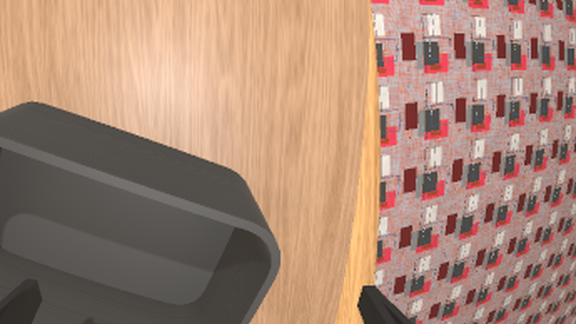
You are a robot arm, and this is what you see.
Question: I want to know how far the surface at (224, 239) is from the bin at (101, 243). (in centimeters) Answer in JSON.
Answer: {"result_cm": 7.3}

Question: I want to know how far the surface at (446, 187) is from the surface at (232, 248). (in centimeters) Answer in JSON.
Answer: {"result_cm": 118.9}

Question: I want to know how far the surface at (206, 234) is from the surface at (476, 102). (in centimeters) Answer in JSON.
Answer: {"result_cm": 121.6}

